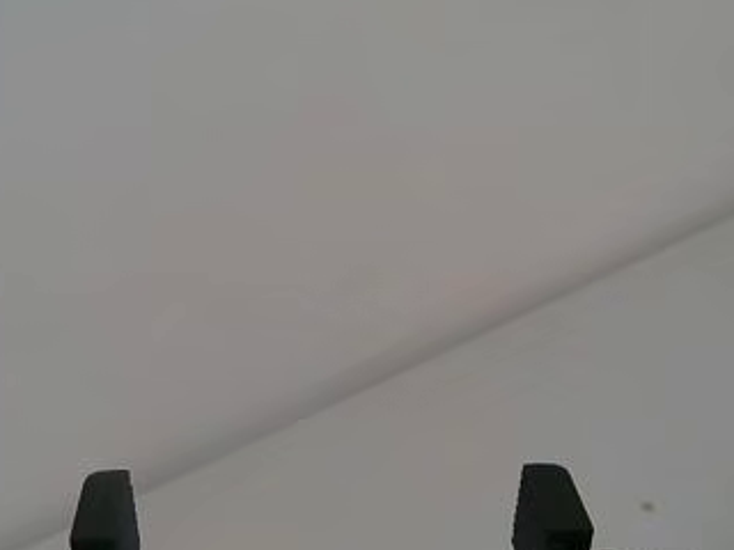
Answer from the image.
Relative to the camera, the surface at (214, 92) sits at a depth of 45.3 cm.
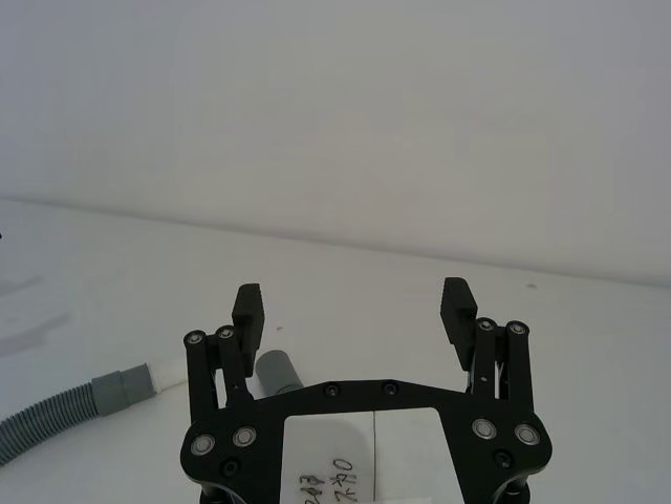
Relative to the camera, the surface at (112, 417) sits at a depth of 28.5 cm.
